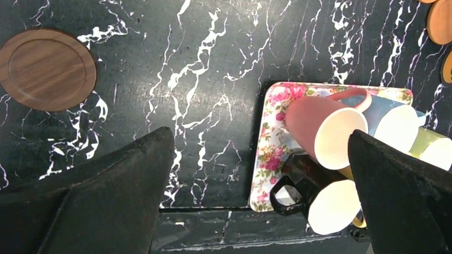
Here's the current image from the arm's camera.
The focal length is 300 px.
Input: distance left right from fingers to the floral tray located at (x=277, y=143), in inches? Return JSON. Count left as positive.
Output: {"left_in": -0.8}
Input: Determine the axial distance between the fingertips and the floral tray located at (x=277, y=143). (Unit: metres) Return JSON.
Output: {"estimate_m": 0.158}
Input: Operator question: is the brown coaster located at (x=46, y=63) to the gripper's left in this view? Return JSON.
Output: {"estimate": true}
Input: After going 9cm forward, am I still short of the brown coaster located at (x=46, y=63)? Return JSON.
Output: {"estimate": true}
